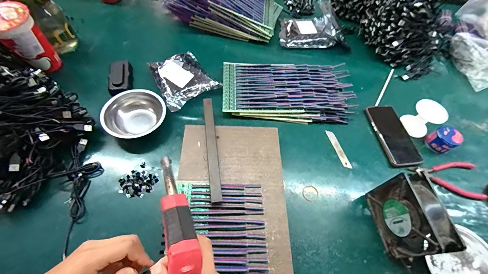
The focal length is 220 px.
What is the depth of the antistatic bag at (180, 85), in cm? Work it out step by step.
Edges: (169, 109), (221, 83)
Real span ≈ 14.6 cm
Span in pixels = √((221 - 169)² + (109 - 83)²) = 58 px
Depth = focal length · real span / span in pixels = 220 · 14.6 / 58 = 55.4 cm
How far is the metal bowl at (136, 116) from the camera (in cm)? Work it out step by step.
Edges: (99, 114), (166, 114)
Real span ≈ 14.5 cm
Span in pixels = 166 - 99 = 67 px
Depth = focal length · real span / span in pixels = 220 · 14.5 / 67 = 47.6 cm
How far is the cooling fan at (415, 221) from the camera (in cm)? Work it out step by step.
Edges: (399, 173), (441, 253)
Real span ≈ 15.5 cm
Span in pixels = √((441 - 399)² + (253 - 173)²) = 90 px
Depth = focal length · real span / span in pixels = 220 · 15.5 / 90 = 37.9 cm
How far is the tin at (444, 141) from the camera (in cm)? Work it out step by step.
Edges: (429, 149), (458, 130)
Real span ≈ 7.9 cm
Span in pixels = √((458 - 429)² + (149 - 130)²) = 35 px
Depth = focal length · real span / span in pixels = 220 · 7.9 / 35 = 49.7 cm
